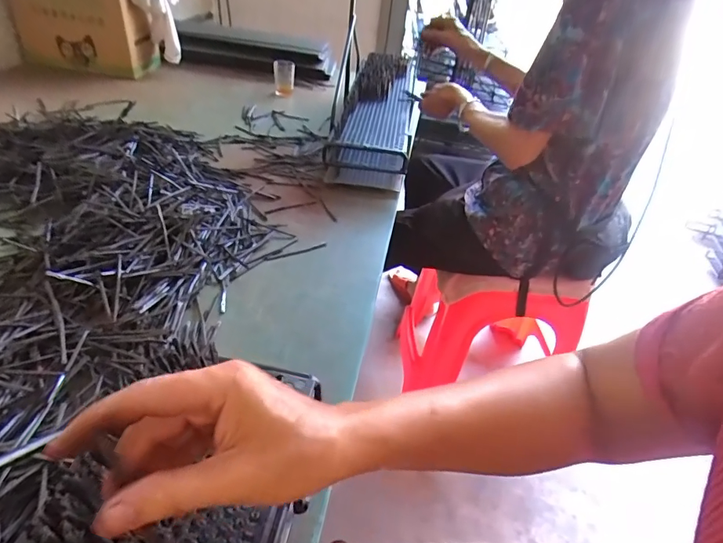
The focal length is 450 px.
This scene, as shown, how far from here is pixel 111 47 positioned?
118.2cm

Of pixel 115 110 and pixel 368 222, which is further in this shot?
pixel 115 110

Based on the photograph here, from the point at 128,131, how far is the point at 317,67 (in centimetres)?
74.1

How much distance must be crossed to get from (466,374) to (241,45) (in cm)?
119.5

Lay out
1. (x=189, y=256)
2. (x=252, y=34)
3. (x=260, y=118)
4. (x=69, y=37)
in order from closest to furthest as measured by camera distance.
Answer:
(x=189, y=256), (x=260, y=118), (x=69, y=37), (x=252, y=34)

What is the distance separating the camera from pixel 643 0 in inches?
22.99

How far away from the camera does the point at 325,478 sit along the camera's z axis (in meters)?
0.229

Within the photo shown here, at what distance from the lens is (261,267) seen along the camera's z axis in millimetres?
618

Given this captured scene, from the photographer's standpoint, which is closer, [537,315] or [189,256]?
[189,256]

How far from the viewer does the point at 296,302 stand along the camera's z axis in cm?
58.1

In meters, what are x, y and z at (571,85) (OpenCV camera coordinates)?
(0.300, -0.265, 0.638)

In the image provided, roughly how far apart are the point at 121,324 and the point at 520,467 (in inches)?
16.65

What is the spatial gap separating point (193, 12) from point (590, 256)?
2325mm

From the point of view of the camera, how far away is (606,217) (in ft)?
2.755

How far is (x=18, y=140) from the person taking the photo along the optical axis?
2.504 ft

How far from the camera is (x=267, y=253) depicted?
646mm

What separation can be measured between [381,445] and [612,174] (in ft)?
2.220

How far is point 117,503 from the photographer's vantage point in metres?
0.196

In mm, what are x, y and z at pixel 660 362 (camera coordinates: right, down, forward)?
(180, 54, 268)

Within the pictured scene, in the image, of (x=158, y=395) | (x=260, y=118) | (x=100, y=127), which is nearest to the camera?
(x=158, y=395)

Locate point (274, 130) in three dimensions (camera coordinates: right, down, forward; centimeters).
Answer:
(-19.9, -32.3, 102.4)

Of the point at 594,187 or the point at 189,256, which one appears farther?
the point at 594,187

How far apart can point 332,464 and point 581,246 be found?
2.297 feet
